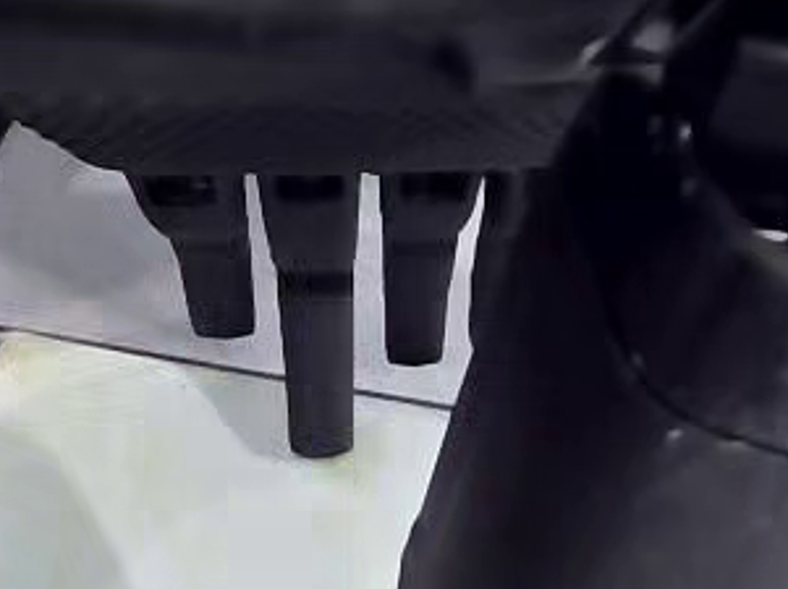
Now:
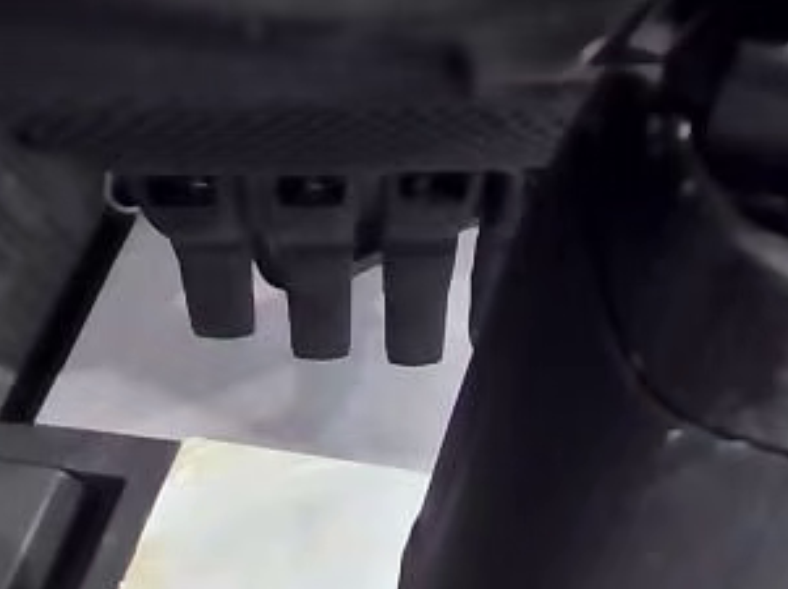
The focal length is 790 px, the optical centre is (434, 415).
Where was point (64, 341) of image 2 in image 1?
out of view
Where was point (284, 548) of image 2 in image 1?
[121, 478]
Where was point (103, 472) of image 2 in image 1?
out of view
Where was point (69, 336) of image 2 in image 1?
out of view
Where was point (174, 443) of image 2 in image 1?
out of view
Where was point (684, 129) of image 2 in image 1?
on the gripper
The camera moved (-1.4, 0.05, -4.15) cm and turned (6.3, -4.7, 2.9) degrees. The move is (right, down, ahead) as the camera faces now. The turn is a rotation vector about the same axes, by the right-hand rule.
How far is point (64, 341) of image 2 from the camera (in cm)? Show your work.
Same point in image 1: out of view, so can't triangulate
Depth: about 92.5 cm
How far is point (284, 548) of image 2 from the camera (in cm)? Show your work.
Same point in image 1: (121, 478)
Lens distortion: small
Without the rotation = (121, 478) rotated by (-6.3, 4.7, -2.9) degrees = (195, 578)
Disparity in x = 195 - 284 = -89 px
Pixels from centre = 195 - 434 = -239 px
Depth = (focal length * move right - pixels from centre * move ahead) / disparity = (790 * (-1.4) - (-239) * (-4.15)) / (-89) = (-1106 - 991.85) / (-89) = -2097.85 / (-89) = 23.6 cm
